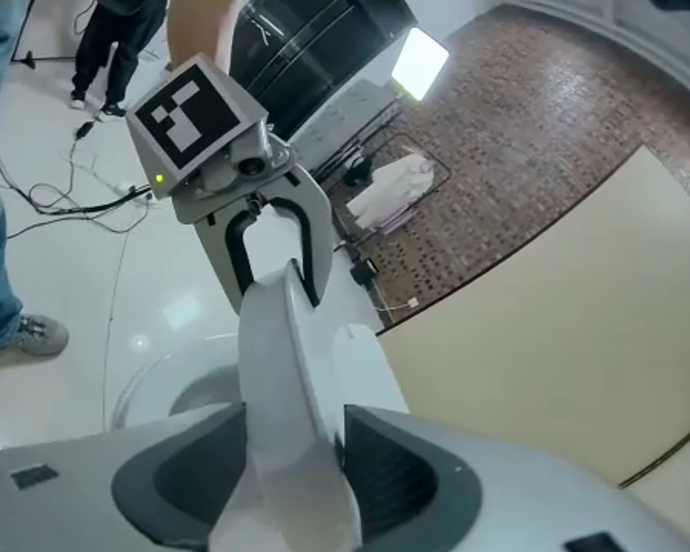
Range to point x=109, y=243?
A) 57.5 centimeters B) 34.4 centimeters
A
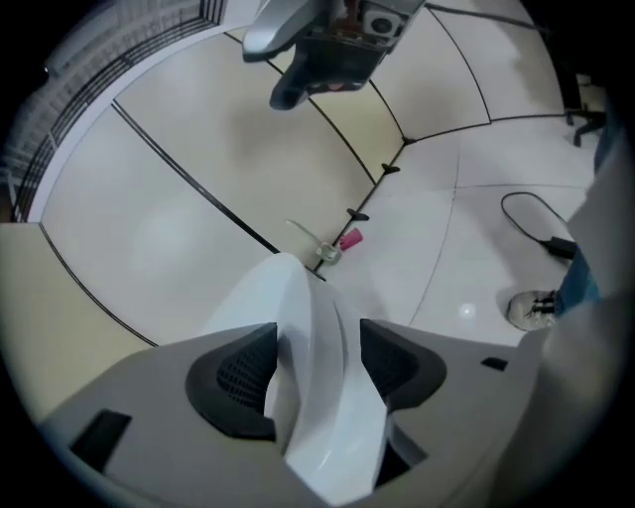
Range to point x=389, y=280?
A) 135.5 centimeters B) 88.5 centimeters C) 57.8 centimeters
C
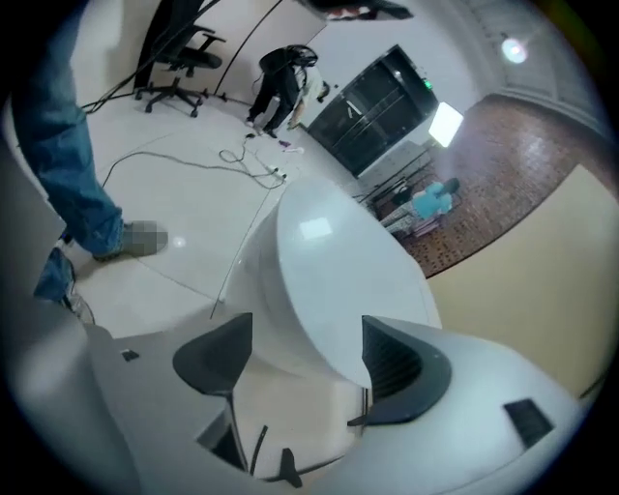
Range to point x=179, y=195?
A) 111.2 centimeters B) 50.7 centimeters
B
